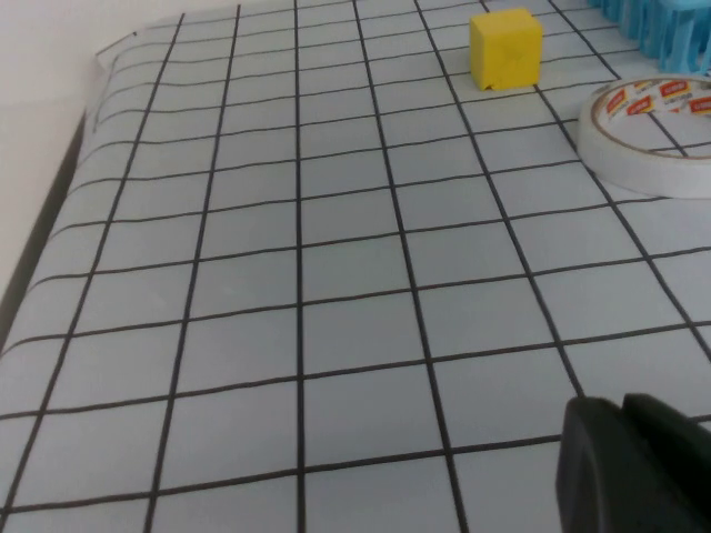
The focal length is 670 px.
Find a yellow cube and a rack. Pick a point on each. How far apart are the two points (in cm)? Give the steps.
Yellow cube: at (506, 47), depth ≈ 44.0 cm
Rack: at (667, 27), depth ≈ 43.4 cm
Gap across the image ≈ 10.2 cm
Depth gap = 44.0 - 43.4 = 0.6 cm
Straight-line distance = √(gap across the image² + depth gap²) = √(10.2² + 0.6²) = 10.2 cm
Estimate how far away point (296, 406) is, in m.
0.271
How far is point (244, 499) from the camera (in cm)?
24.1
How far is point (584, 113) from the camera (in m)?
0.385
